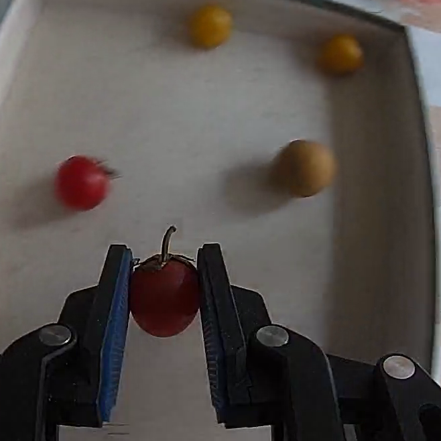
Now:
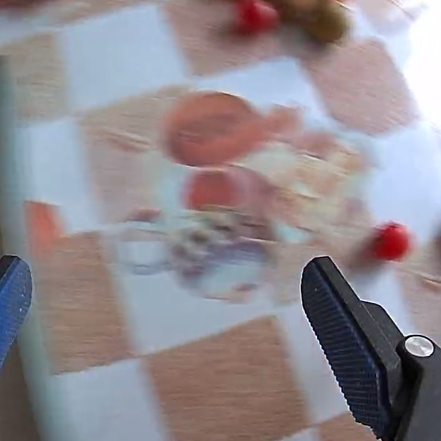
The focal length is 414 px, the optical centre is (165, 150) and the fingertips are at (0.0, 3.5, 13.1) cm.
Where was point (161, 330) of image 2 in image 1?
out of view
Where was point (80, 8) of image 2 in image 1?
[415, 15]
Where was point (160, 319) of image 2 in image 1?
out of view
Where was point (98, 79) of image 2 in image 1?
[438, 83]
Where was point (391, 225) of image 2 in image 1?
out of view
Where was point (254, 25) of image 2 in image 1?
out of view
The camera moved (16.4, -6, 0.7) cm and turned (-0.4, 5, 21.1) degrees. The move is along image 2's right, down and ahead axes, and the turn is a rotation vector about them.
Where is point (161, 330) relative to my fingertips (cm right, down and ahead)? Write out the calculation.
In image 1: out of view, so can't triangulate
Depth by eye: about 17.6 cm
Right of the camera: about -0.2 cm
Down from the camera: about 8.2 cm
Offset = (right, down, depth) - fingertips = (-0.2, 8.2, 17.6) - (0.0, 3.5, 13.1) = (-0.2, 4.7, 4.5) cm
Between the fingers? no
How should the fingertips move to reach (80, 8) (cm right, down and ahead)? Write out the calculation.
In image 1: (415, 15)
Lens distortion: too large to triangulate
Depth by eye: about 24.9 cm
Right of the camera: about -5.4 cm
Down from the camera: about -9.0 cm
Offset = (right, down, depth) - fingertips = (-5.4, -9.0, 24.9) - (0.0, 3.5, 13.1) = (-5.4, -12.5, 11.8) cm
Between the fingers? no
